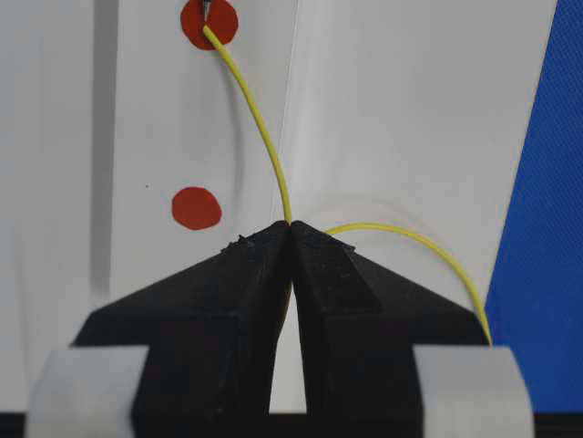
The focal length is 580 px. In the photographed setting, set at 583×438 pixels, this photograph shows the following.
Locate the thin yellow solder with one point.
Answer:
(260, 128)

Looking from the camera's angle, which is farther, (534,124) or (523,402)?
(534,124)

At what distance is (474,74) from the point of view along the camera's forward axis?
0.206 meters

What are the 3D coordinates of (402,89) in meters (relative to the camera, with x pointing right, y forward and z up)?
(0.043, 0.208, 0.045)

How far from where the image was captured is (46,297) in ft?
0.763

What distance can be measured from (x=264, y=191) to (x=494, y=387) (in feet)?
0.448

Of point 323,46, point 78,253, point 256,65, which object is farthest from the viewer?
point 78,253

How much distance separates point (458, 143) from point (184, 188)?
0.332 feet

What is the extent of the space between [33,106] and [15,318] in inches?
3.44

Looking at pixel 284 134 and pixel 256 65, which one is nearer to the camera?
pixel 256 65

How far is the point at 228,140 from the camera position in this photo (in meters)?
0.189

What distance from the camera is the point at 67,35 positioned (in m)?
0.202

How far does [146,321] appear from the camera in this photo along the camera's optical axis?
73 millimetres

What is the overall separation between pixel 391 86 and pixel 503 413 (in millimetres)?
160

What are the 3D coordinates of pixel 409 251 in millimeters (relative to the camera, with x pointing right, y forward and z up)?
(50, 227, -14)

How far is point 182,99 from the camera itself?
18.5cm

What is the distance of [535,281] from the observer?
232 mm

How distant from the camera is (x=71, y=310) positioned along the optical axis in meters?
0.234
